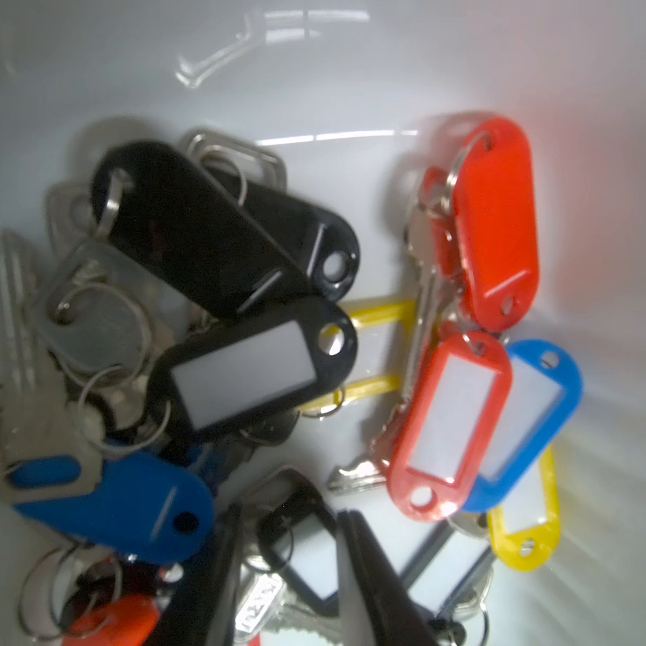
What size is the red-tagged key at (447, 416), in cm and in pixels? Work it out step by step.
Actual size: about 4.8 cm
Edge pixels: (409, 517), (481, 331)
Size in the image = sqrt((481 - 409)^2 + (517 - 331)^2) = 199 px
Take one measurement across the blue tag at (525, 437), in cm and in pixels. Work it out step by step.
Actual size: about 3.7 cm
Edge pixels: (511, 489), (552, 343)
Size in the image = sqrt((552 - 511)^2 + (489 - 343)^2) = 152 px
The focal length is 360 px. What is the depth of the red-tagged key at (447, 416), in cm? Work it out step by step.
Depth = focal length * actual size / size in the image = 360 * 4.8 / 199 = 8.7 cm
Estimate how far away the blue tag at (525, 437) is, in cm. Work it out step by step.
Depth = focal length * actual size / size in the image = 360 * 3.7 / 152 = 8.8 cm
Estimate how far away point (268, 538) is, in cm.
9.6
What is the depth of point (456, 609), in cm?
12.1
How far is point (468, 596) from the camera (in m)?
0.121
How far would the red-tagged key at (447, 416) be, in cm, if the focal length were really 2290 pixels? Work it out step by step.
Depth = focal length * actual size / size in the image = 2290 * 4.8 / 199 = 55.2 cm
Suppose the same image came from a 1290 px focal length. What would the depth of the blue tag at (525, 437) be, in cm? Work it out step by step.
Depth = focal length * actual size / size in the image = 1290 * 3.7 / 152 = 31.4 cm
